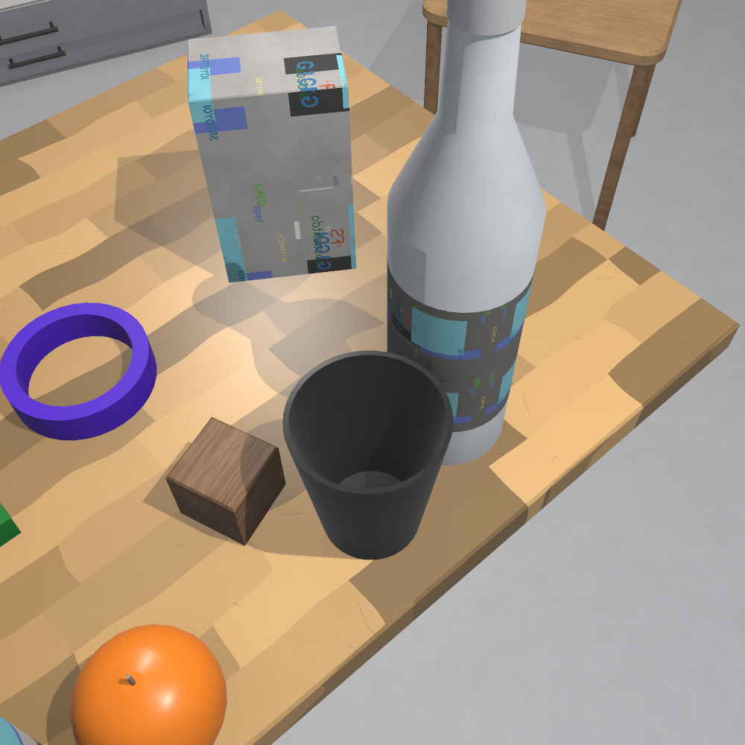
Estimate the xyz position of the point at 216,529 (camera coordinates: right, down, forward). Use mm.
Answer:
(-93, 94, 503)

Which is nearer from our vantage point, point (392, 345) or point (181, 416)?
point (392, 345)

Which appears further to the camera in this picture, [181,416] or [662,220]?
[662,220]

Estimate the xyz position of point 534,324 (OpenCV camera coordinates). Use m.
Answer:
(0.115, -0.034, 0.598)

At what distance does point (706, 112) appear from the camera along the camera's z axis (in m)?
2.047

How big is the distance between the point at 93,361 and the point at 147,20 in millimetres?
1727

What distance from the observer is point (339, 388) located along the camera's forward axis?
464mm

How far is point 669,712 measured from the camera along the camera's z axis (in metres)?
1.232

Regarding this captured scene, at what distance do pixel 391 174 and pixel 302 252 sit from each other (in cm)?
13.1

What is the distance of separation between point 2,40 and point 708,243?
1.633 metres

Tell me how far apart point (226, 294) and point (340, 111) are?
170 mm

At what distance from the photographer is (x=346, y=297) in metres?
0.616

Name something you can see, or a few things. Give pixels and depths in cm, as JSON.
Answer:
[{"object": "cup", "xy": [369, 446], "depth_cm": 50.8}, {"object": "cube", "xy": [227, 480], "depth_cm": 47.5}]

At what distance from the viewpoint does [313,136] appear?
1.736 feet

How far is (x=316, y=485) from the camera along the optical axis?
41.4 cm

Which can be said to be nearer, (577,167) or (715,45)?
(577,167)

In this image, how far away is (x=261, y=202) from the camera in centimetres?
56.6

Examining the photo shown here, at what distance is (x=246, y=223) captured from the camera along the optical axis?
580 mm
